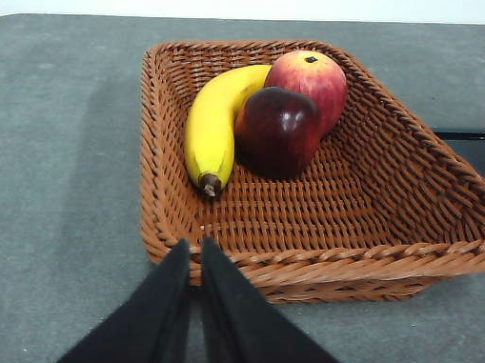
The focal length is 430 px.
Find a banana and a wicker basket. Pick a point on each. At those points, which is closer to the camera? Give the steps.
Banana: at (217, 104), depth ~ 34.2 cm
Wicker basket: at (386, 215), depth ~ 29.4 cm
Comparison: 29.4 < 34.2
Closer: wicker basket
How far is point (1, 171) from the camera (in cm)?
34.3
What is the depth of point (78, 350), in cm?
7.2
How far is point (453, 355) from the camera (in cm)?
22.3
